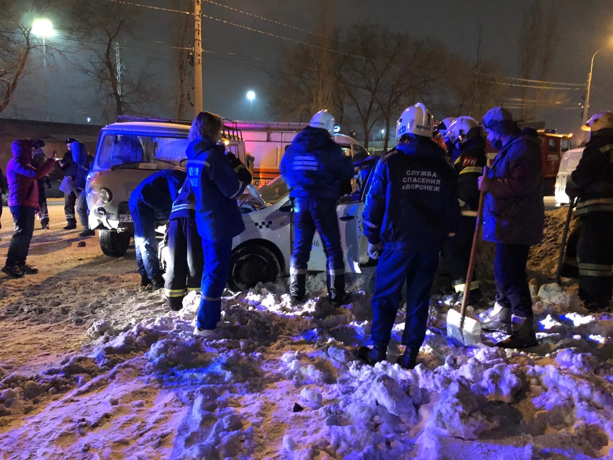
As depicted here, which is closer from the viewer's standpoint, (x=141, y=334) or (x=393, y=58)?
(x=141, y=334)

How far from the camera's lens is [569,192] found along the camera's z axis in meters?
4.58

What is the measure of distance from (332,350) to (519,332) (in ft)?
5.33

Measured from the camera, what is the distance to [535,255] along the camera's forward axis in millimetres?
6085

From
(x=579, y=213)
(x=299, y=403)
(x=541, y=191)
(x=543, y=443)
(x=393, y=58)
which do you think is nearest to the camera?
(x=543, y=443)

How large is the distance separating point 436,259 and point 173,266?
2.67 m

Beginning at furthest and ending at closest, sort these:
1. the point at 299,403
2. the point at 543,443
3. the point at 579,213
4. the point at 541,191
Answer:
the point at 579,213 → the point at 541,191 → the point at 299,403 → the point at 543,443

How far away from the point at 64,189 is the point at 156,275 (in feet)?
21.4

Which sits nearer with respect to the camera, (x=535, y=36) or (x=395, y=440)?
(x=395, y=440)

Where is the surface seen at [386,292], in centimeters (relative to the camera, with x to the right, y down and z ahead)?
(60, 46, 310)

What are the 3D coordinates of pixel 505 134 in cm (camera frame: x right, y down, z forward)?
(176, -85, 367)

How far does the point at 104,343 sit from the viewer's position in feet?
11.9

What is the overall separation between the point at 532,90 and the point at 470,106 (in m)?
6.72

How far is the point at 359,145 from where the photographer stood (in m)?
10.4

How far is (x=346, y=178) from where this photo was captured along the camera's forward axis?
14.9 feet

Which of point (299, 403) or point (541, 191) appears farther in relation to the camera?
point (541, 191)

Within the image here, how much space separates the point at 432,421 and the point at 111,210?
6.06 metres

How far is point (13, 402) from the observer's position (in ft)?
8.88

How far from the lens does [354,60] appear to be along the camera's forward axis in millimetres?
31560

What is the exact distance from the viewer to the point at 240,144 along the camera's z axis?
370 inches

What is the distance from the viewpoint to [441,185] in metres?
2.98

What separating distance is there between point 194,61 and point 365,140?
2051 centimetres

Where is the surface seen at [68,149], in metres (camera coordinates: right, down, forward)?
(-5.89, -2.00, 10.24)
